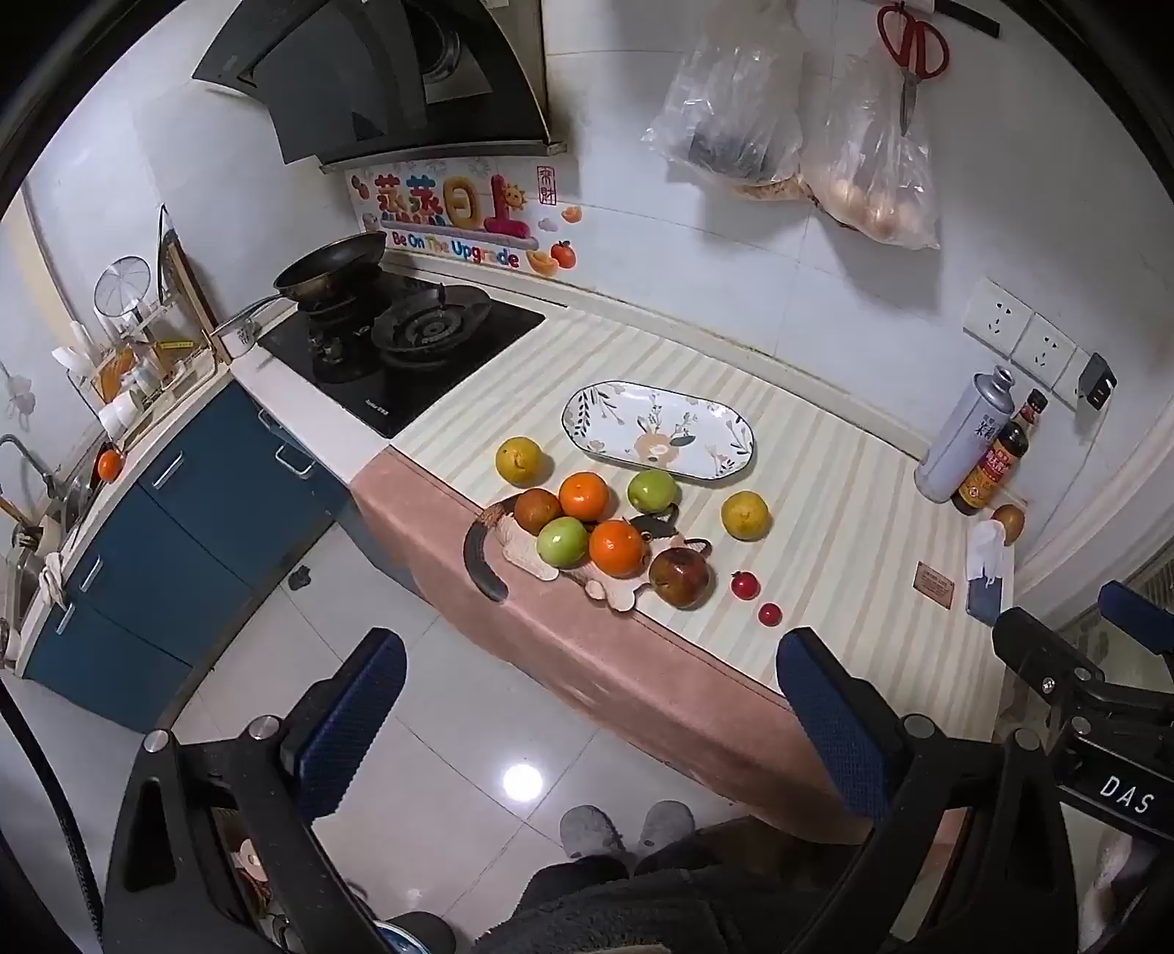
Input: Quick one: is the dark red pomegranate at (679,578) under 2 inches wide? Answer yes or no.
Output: No.
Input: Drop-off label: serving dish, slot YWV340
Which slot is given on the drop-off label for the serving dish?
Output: Slot YWV340
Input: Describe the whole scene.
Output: This is a kitchen seen from above a counter with a striped cover, where assorted fruit lies near a patterned dish. A black stove with a pan sits under a range hood, and blue cabinets run along the left. Black gripper jaws with blue pads show at the bottom, and bags hang on the white wall.
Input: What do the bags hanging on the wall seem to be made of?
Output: They seem to be made of clear plastic.
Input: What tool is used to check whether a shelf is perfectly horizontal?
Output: A spirit level
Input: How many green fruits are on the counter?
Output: There are two green fruits.
